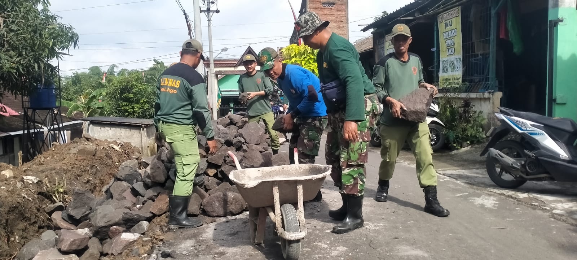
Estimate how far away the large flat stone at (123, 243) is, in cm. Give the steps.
Endpoints: (110, 253), (135, 233)
Physical size ≈ 29.8 cm
Apparent size = √((135 - 110)² + (253 - 233)²) = 32 px
Focal length ≈ 420 px
Distance = focal length · physical size / apparent size = 420 · 29.8 / 32 = 391.1 cm
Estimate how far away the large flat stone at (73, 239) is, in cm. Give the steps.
Endpoints: (57, 240), (89, 240)
Physical size ≈ 30.5 cm
Apparent size = 89 - 57 = 32 px
Distance = focal length · physical size / apparent size = 420 · 30.5 / 32 = 400.3 cm
